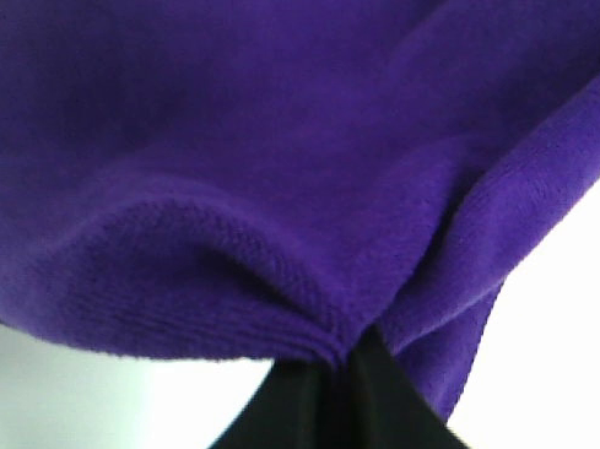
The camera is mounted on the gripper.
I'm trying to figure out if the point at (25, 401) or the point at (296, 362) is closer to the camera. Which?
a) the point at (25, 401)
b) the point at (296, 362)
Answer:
b) the point at (296, 362)
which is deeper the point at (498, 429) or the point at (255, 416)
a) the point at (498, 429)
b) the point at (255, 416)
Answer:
a) the point at (498, 429)
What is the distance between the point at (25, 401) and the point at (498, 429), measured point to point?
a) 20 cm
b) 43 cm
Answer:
a) 20 cm
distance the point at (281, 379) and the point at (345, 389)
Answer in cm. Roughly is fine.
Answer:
1 cm.
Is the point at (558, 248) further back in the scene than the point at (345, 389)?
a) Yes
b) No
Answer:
a) Yes
